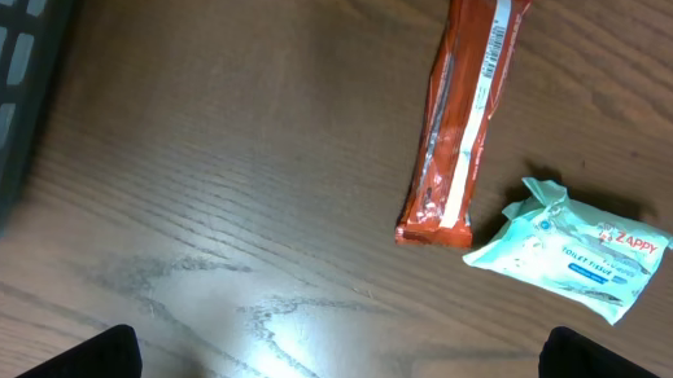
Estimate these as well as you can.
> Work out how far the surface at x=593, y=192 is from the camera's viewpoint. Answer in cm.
29.7 centimetres.
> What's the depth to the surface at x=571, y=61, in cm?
28.1 centimetres.
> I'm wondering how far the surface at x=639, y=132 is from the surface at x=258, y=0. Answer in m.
0.273 metres.
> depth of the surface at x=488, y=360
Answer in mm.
313 millimetres.
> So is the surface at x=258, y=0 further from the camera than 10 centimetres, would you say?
Yes.
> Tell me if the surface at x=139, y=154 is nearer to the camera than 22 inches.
Yes.
